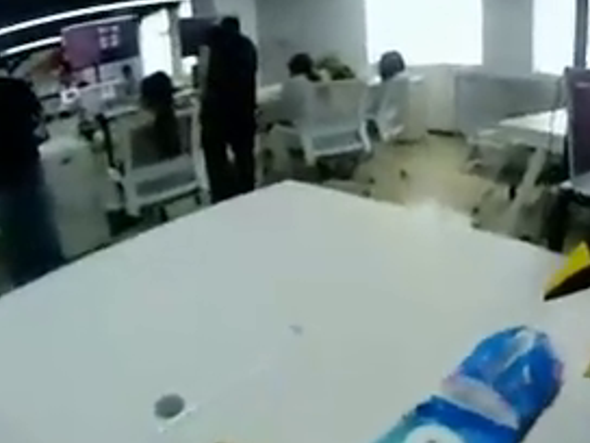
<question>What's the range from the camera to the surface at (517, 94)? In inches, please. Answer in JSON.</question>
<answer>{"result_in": 166.5}</answer>
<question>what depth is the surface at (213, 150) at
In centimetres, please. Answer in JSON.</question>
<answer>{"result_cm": 303.9}</answer>
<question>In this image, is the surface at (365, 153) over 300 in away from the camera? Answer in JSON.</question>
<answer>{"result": false}</answer>
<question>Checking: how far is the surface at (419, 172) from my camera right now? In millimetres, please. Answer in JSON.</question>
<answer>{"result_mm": 3936}</answer>
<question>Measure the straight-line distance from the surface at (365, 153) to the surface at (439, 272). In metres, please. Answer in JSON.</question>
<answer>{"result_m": 2.595}</answer>
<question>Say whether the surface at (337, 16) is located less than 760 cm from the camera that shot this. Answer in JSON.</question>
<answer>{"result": true}</answer>
